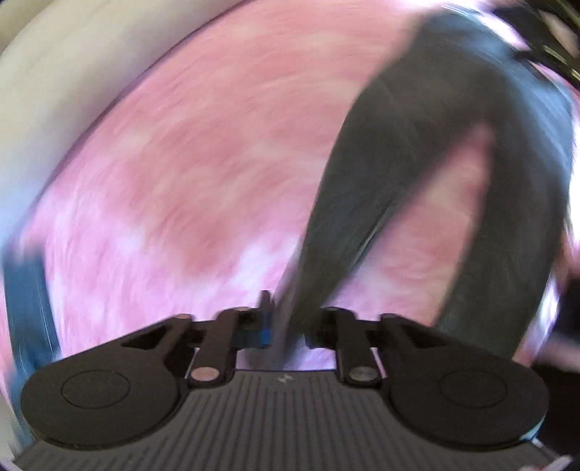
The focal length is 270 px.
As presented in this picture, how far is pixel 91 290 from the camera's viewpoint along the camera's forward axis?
308mm

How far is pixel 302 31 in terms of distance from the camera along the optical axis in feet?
1.183

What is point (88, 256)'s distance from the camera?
0.317 metres

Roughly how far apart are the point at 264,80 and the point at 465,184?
30.8cm

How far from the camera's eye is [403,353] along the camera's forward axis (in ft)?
0.222

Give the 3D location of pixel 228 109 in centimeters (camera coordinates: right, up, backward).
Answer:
(-8.4, 17.7, -33.6)

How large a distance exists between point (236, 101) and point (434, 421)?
1.279ft

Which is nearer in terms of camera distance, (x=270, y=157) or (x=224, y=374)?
(x=224, y=374)

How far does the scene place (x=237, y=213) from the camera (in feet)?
0.996

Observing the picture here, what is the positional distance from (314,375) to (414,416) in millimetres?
29

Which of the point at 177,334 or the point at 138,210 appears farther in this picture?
the point at 138,210

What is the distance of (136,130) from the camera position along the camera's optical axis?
0.346 metres

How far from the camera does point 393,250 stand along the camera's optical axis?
0.282 metres

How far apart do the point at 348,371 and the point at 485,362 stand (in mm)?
42

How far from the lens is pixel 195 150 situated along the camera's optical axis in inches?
12.91

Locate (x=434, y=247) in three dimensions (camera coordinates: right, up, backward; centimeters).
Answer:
(16.8, -1.2, -27.9)

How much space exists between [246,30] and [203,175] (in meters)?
0.295

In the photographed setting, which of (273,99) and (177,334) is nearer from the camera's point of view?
(177,334)

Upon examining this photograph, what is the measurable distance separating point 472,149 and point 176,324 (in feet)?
1.198

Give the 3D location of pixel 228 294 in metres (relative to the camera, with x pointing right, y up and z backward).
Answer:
(-0.066, -0.063, -0.287)

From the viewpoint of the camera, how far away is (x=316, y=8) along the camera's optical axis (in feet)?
1.233
